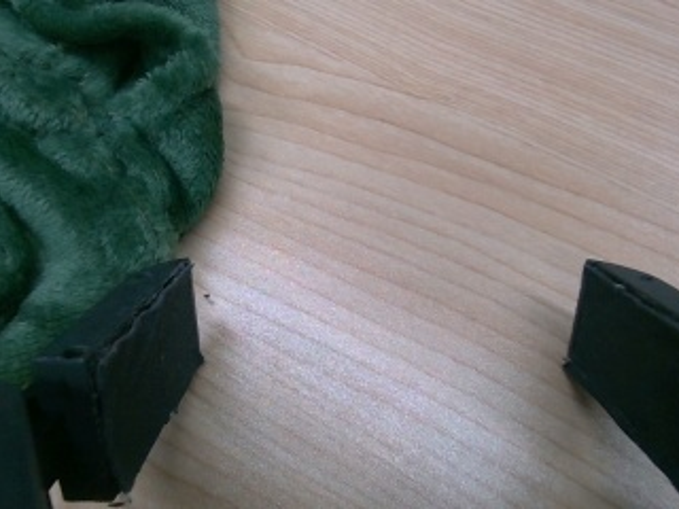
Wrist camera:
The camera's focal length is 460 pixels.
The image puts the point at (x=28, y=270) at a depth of 92 millimetres.
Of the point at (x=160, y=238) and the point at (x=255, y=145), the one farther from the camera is the point at (x=255, y=145).
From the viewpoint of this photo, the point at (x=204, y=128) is 112 millimetres away.
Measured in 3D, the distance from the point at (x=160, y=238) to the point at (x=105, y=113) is 38 millimetres.
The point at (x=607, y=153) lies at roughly 126 millimetres from the camera.
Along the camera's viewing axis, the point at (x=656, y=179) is 121 millimetres out.
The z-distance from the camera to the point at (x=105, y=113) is 111 millimetres.
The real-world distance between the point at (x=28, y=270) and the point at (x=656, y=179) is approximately 151 millimetres.
